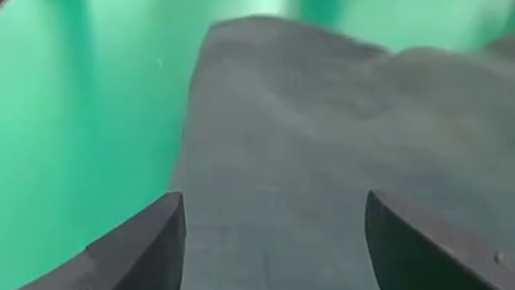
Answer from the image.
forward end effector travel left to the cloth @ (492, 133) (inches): 6.2
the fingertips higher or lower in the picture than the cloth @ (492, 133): lower
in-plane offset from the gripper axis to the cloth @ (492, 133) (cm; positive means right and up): (+14.6, -3.2)
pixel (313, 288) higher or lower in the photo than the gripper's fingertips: lower
